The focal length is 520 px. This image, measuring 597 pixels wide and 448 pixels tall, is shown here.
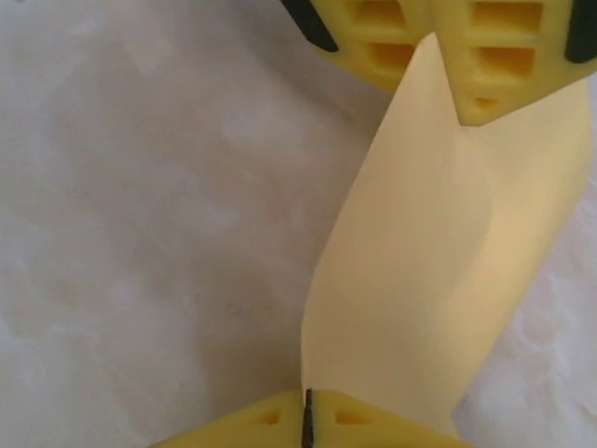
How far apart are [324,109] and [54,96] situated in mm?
69

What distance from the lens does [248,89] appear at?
137mm

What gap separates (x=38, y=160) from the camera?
110mm

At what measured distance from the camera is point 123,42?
0.415 ft

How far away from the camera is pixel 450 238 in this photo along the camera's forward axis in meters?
0.128

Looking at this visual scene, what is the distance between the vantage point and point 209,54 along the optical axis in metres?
0.136

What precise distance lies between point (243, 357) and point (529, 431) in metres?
0.085

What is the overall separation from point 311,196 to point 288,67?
0.127 ft

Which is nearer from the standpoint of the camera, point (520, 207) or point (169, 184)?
point (169, 184)

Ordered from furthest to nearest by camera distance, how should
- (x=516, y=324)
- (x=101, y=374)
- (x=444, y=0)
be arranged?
1. (x=516, y=324)
2. (x=101, y=374)
3. (x=444, y=0)

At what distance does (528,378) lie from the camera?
0.477 feet

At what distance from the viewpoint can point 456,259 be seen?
0.128 meters

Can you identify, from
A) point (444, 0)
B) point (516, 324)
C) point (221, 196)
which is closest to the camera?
point (444, 0)

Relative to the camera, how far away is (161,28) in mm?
132

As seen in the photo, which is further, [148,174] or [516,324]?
[516,324]

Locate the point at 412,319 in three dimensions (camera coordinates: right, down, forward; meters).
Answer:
(0.027, 0.023, 0.123)

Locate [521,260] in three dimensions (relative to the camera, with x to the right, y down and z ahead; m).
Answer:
(0.063, 0.010, 0.143)

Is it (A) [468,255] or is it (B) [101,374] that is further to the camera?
(A) [468,255]

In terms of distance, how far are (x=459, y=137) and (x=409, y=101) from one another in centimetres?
2.9

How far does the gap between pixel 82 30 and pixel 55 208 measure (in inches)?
1.79

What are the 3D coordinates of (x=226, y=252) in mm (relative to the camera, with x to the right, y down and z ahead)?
(-17, 7, 121)

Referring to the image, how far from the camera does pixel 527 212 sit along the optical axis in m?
0.143

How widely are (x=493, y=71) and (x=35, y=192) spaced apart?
0.093 metres
